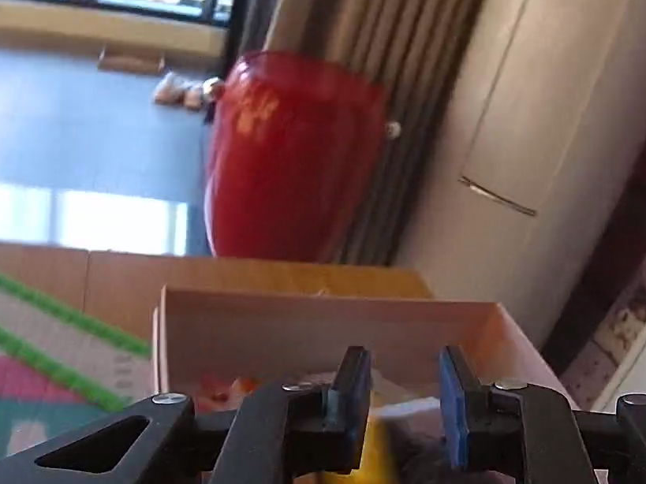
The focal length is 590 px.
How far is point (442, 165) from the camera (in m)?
1.008
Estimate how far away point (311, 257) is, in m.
0.948
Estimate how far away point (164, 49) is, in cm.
245.4
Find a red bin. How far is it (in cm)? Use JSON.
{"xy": [302, 128], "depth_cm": 82.6}
